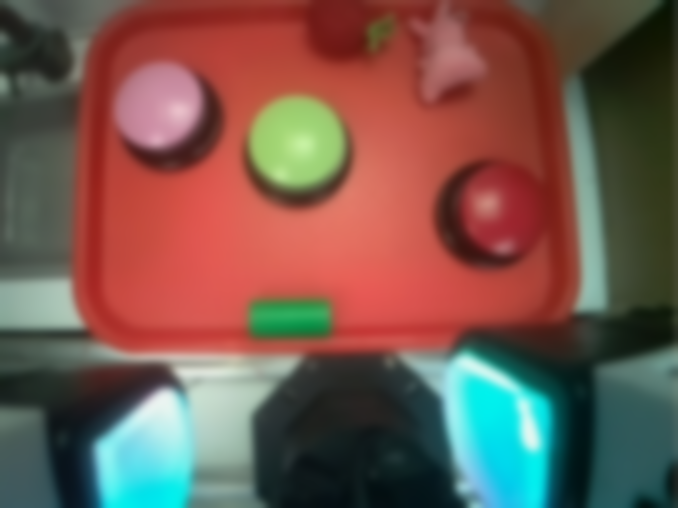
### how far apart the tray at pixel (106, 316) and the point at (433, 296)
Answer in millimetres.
Around 267 mm

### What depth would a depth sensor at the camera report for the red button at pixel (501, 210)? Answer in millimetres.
Around 255 mm

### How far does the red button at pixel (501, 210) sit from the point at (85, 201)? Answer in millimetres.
Around 324 mm

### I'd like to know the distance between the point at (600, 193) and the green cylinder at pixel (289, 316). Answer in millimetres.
Around 299 mm

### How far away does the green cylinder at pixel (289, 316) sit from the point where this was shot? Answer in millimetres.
Around 255 mm

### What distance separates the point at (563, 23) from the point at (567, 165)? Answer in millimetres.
Around 123 mm

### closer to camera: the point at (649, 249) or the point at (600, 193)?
The point at (649, 249)

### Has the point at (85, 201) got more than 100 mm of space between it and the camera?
Yes

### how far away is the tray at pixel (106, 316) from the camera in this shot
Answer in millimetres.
Around 273 mm

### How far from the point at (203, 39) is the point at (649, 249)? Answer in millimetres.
Around 409 mm

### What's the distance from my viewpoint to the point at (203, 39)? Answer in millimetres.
Around 296 mm

